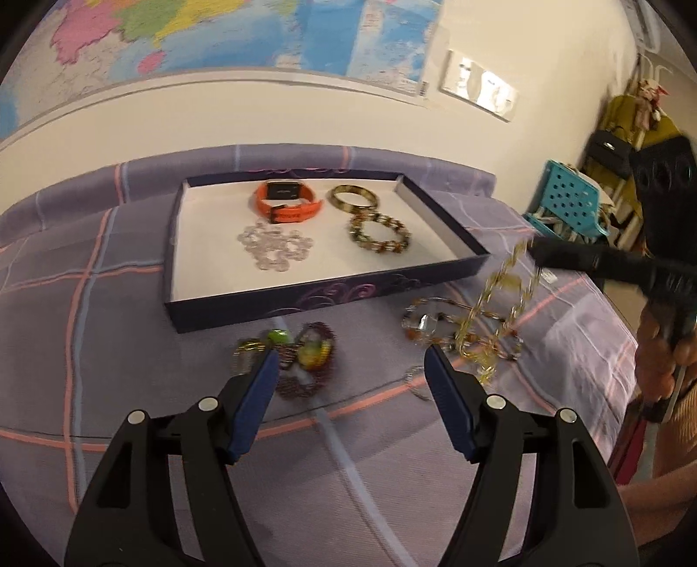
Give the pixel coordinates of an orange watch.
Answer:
[285,201]

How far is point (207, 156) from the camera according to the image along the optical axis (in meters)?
0.288

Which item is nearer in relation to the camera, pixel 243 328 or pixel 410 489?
pixel 410 489

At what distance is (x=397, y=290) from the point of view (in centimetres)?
22.4

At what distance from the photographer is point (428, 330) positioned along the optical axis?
20.6 cm

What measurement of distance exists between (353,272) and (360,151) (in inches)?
9.97

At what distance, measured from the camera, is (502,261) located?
31.6 centimetres

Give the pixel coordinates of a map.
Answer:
(261, 31)

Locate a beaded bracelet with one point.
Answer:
(380, 233)

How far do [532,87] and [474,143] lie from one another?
0.885 ft

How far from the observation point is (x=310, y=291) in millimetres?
179

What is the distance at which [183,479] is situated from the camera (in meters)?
0.090

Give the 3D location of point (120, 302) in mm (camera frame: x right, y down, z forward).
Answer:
(-179, 17, 151)

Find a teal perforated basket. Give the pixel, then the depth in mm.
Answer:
(566, 201), 644 mm

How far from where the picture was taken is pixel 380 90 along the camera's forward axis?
0.341 m

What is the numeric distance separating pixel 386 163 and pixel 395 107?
0.329 ft

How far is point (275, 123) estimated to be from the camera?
318mm

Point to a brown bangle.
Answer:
(353,199)

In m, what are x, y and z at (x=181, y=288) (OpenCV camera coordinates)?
(-0.131, 0.005, 0.177)

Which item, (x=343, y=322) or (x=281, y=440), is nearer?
(x=281, y=440)

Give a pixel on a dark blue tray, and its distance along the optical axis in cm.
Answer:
[304, 300], 18.4 cm

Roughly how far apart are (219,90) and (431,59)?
340mm

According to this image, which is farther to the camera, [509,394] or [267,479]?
[509,394]
